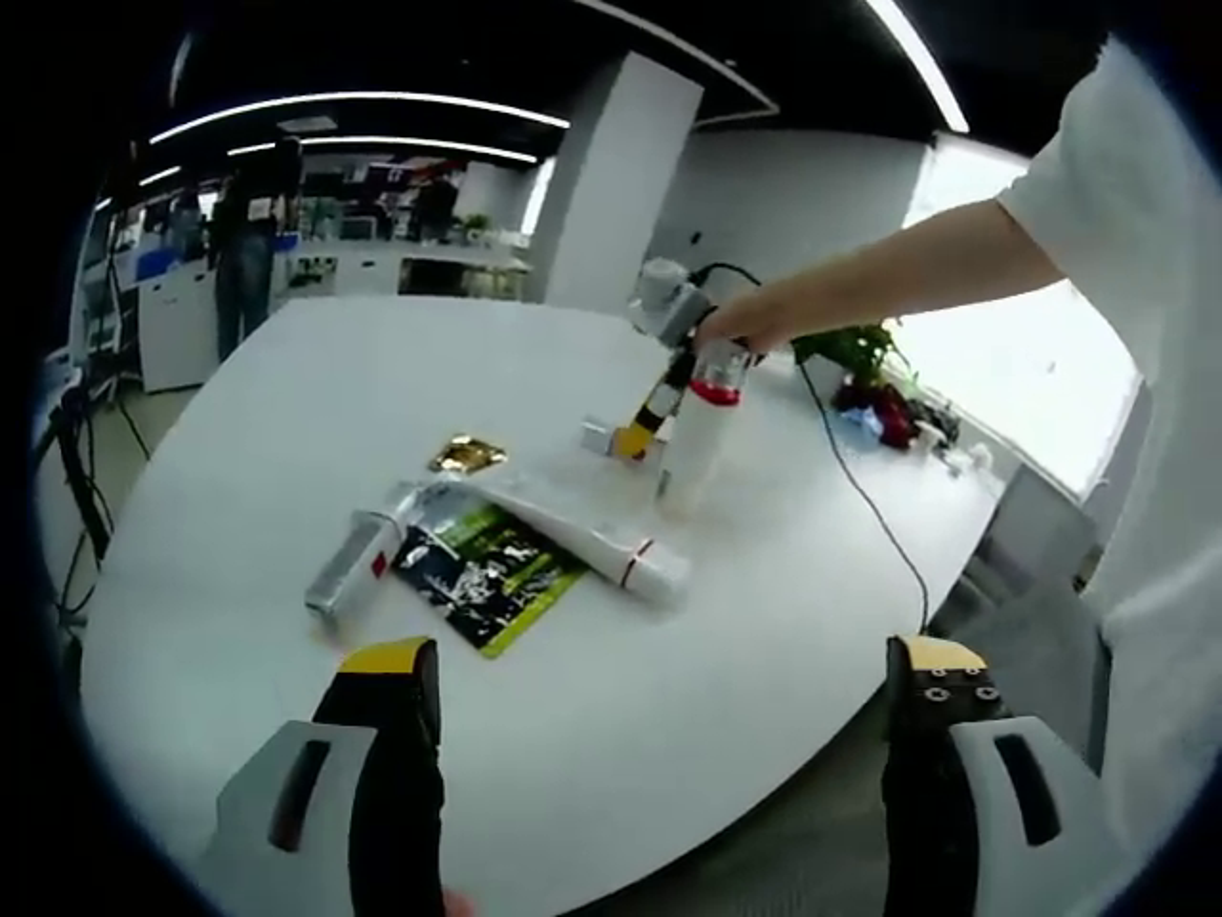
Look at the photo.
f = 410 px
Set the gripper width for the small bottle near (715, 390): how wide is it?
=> approximately 45 mm
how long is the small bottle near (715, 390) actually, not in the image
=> approximately 164 mm
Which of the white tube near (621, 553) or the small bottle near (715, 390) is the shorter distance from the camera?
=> the white tube
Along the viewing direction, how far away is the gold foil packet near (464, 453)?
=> approximately 360 mm
